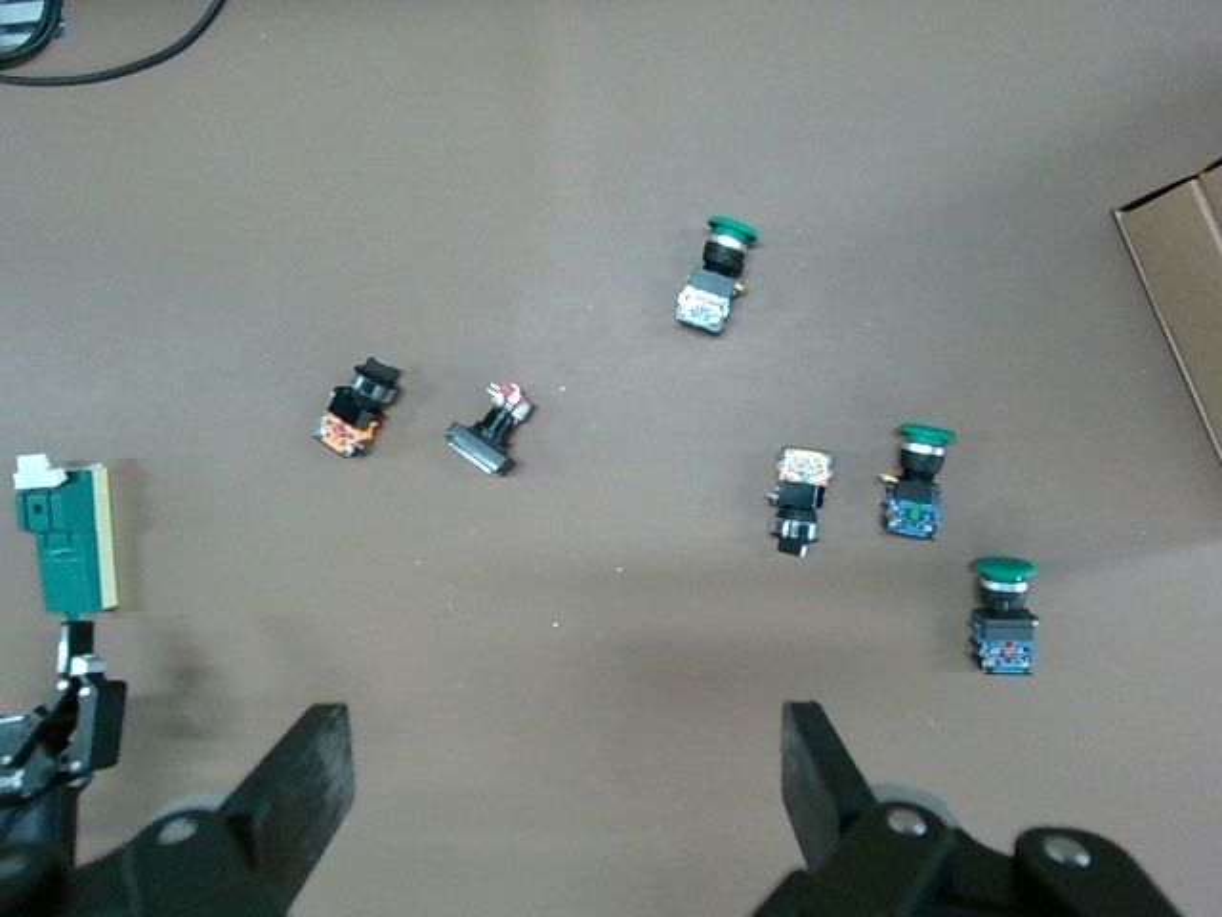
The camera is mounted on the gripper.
Find the real distance, not the image one, between the dark-green load switch near x=62, y=501 and the cardboard box near x=1169, y=228. Answer in centimetres. Just the number.
Answer: 81.4
How long is the dark-green load switch near x=62, y=501 in reality (centimetres)? Just the number.
Answer: 12.5
what is distance of the dark-green load switch near x=62, y=501 to the camera
Answer in centimetres. Just the number.
Answer: 57.8
